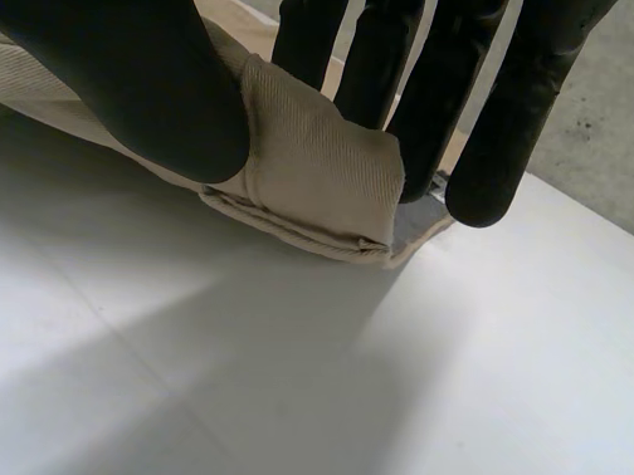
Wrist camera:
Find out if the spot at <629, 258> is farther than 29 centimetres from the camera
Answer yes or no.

yes

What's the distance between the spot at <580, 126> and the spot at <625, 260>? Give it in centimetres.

16.4 centimetres

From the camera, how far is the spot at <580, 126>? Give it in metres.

0.542 metres

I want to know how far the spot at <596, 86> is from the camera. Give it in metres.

0.524 metres

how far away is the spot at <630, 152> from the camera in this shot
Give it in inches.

20.6 inches

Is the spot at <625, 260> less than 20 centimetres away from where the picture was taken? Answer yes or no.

no

